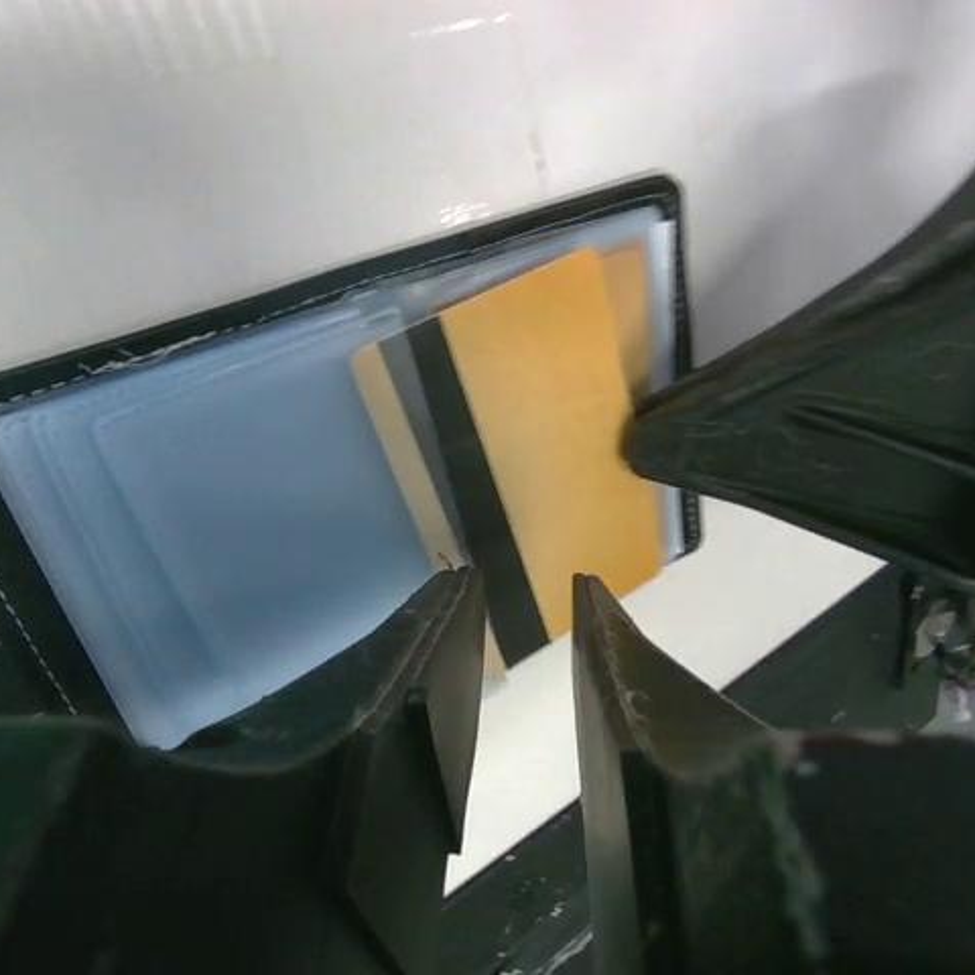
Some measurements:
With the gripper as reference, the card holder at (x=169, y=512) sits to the left.
